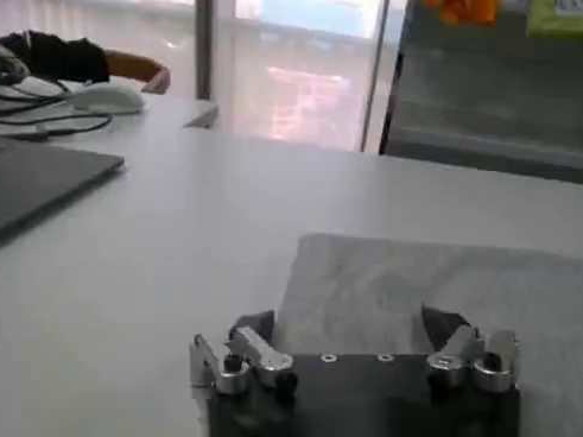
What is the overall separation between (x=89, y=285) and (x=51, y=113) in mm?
441

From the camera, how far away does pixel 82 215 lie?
320mm

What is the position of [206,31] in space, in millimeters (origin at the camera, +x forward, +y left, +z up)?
(1623, 341, 756)

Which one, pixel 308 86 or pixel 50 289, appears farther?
pixel 308 86

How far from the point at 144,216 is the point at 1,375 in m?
0.163

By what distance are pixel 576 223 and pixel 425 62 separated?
1.092 metres

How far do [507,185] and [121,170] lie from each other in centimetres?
47.8

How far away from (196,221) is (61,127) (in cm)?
30.8

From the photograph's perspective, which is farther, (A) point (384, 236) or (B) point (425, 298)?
(A) point (384, 236)

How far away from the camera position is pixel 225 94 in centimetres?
173.0

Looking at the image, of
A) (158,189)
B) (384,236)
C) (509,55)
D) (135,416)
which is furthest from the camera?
(509,55)

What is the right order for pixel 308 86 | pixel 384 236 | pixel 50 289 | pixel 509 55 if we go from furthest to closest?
pixel 308 86
pixel 509 55
pixel 384 236
pixel 50 289

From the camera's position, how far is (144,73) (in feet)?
5.132

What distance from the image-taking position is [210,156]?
0.487 meters

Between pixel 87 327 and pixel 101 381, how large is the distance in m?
0.040

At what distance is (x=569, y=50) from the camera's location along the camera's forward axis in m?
1.252

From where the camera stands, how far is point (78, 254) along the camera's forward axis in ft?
0.892

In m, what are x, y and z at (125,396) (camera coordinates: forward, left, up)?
(0.177, 0.072, -0.078)

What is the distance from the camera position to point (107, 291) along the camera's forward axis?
24.0 cm

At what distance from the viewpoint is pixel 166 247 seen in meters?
0.291

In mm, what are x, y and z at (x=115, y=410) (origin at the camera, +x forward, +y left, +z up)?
(170, 74, -81)

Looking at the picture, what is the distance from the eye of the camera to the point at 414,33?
1.311 meters

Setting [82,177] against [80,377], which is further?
[82,177]
